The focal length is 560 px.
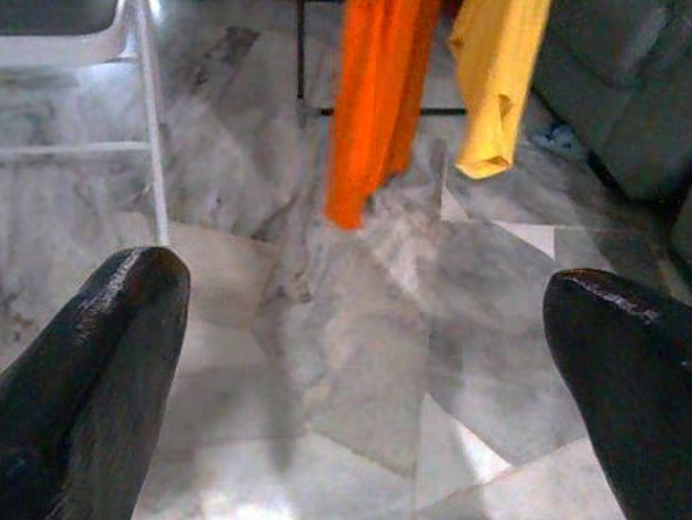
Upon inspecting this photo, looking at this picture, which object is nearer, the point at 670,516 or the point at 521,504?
the point at 670,516

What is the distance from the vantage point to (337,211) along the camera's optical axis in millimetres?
935

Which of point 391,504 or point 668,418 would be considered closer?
point 668,418

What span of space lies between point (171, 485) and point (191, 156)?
681mm

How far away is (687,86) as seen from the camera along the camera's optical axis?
997mm

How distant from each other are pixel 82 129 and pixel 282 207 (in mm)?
479

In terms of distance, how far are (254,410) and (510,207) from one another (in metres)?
0.70

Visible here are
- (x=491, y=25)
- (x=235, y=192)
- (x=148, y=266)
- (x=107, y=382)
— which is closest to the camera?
(x=107, y=382)

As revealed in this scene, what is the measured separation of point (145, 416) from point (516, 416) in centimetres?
85.4

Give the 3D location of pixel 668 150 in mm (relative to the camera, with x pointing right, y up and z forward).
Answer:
(619, 212, 1054)

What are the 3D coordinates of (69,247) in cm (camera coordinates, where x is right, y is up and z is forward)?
(-48.4, 2.1, 94.7)

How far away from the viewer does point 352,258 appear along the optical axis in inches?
40.21

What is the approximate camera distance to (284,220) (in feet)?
3.50

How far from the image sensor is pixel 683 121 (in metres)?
1.01

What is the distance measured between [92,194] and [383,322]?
1.980 feet

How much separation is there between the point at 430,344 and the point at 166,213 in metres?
0.51

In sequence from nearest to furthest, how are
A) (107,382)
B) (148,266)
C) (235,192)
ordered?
(107,382)
(148,266)
(235,192)

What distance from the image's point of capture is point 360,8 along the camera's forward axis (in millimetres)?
694

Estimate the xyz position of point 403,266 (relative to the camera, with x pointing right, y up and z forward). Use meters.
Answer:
(0.106, -0.013, 1.025)

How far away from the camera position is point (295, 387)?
0.84m

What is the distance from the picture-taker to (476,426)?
0.83 metres

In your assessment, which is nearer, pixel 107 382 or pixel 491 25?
pixel 107 382

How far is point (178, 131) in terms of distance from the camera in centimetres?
120.3
